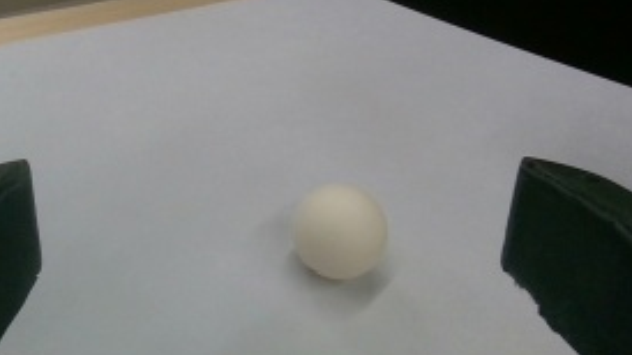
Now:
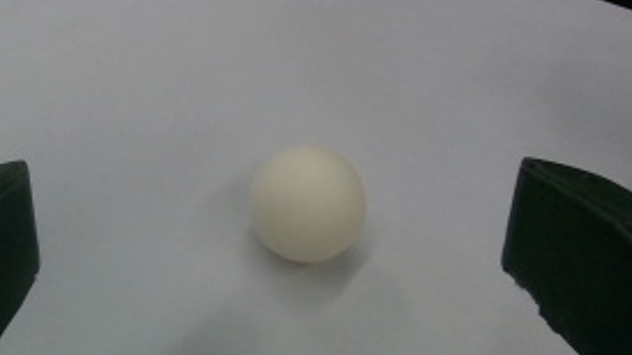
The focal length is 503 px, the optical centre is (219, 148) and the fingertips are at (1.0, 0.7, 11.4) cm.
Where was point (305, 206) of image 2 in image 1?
[339, 229]
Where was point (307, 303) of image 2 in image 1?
[340, 314]
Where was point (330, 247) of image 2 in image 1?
[360, 264]
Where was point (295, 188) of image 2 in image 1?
[331, 215]
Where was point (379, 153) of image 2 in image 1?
[401, 198]
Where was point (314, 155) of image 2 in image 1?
[345, 191]
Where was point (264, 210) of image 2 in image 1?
[304, 236]
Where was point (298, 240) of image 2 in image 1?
[334, 257]
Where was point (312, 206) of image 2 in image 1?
[345, 229]
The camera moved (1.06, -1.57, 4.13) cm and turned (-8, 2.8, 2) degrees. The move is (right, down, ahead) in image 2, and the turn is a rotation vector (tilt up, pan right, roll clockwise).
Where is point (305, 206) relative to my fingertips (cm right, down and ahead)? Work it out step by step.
Match in image 1: (339, 229)
Lens distortion: small
With the camera's turn undone = (339, 229) rotated by (8, -2.8, -2) degrees = (313, 154)
Shift in y = 154 - 206 = -52 px
Pixels from centre = 154 - 148 = 6 px
Depth = (focal length * move down - pixels from centre * move ahead) / shift = (503 * (-1.57) - 6 * 4.13) / (-52) = (-789.71 - 24.78) / (-52) = -814.49 / (-52) = 15.7 cm
Right of the camera = (x - centre x) * depth / focal length = (305 - 219) * 15.7 / 503 = 2.7 cm
Down from the camera = (y - centre y) * depth / focal length = (206 - 148) * 15.7 / 503 = 1.8 cm
From the fingertips = (right, down, depth) - fingertips = (2.7, 1.8, 15.7) - (1.0, 0.7, 11.4) = (1.7, 1.1, 4.3) cm
If I closed now, would that point be between the fingertips? no
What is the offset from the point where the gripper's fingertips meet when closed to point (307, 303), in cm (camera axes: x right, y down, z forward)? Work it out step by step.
Match in image 1: (340, 314)
Lens distortion: small
With the camera's turn undone = (340, 314) rotated by (8, -2.8, -2) degrees = (315, 234)
Shift in y = 234 - 303 = -69 px
Pixels from centre = 234 - 148 = 86 px
Depth = (focal length * move down - pixels from centre * move ahead) / shift = (503 * (-1.57) - 86 * 4.13) / (-69) = (-789.71 - 355.18) / (-69) = -1144.89 / (-69) = 16.6 cm
Right of the camera = (x - centre x) * depth / focal length = (307 - 219) * 16.6 / 503 = 2.9 cm
Down from the camera = (y - centre y) * depth / focal length = (303 - 148) * 16.6 / 503 = 5.1 cm
From the fingertips = (right, down, depth) - fingertips = (2.9, 5.1, 16.6) - (1.0, 0.7, 11.4) = (1.9, 4.4, 5.2) cm
If I closed now, would that point be between the fingertips? no
